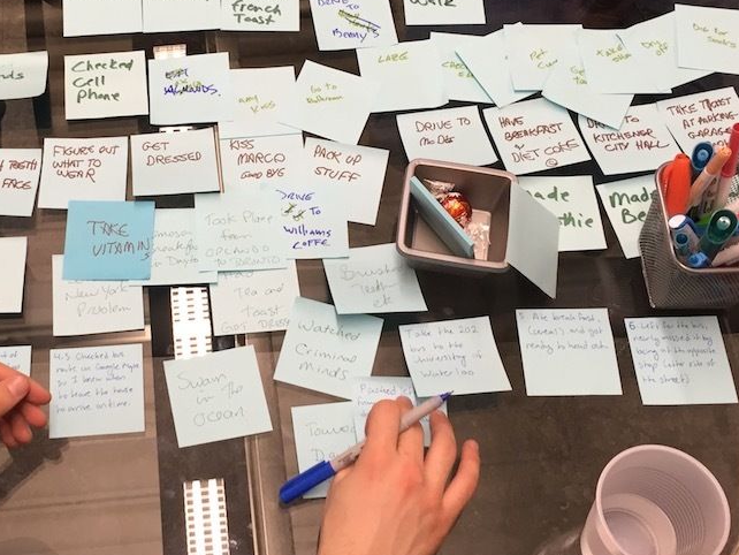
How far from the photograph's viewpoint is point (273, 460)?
0.90 m

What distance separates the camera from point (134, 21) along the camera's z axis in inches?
43.6

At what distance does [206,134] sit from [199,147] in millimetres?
22

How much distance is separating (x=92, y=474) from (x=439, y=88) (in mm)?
614

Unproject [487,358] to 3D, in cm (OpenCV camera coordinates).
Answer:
(12, 9, 98)

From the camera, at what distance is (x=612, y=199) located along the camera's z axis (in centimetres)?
108

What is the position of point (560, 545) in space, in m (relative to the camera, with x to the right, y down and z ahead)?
(0.18, 0.26, 0.92)

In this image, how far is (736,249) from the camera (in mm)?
922

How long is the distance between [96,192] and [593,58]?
644mm

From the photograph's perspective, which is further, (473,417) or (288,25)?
(288,25)

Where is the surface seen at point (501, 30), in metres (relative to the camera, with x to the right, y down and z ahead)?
(0.17, -0.32, 1.17)

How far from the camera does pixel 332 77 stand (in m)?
1.10

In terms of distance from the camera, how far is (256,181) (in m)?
1.02

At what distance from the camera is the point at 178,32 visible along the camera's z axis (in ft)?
3.65

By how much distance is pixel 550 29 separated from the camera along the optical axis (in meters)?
1.18

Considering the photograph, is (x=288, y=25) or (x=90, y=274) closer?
(x=90, y=274)

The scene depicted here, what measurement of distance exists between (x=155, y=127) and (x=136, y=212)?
0.13 m

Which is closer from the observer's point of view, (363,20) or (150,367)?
(150,367)

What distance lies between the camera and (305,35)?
1.14 m

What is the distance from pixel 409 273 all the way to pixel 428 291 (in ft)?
0.10

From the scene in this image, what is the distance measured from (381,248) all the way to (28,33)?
543mm
